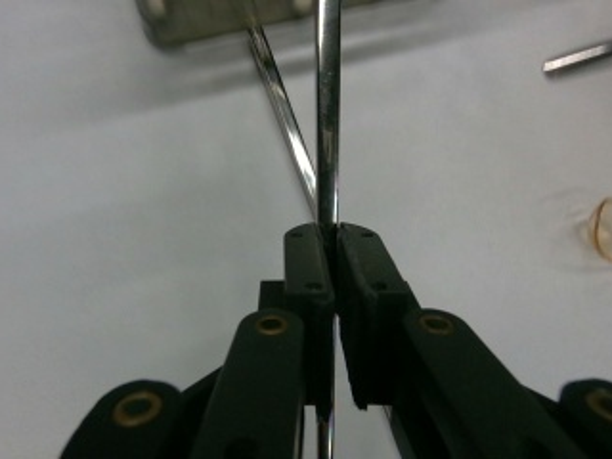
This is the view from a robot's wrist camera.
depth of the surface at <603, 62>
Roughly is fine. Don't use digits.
Twenty-one centimetres.
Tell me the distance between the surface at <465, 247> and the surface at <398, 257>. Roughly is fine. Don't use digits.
Three centimetres.
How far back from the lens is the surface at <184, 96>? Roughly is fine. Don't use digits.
Seventeen centimetres.
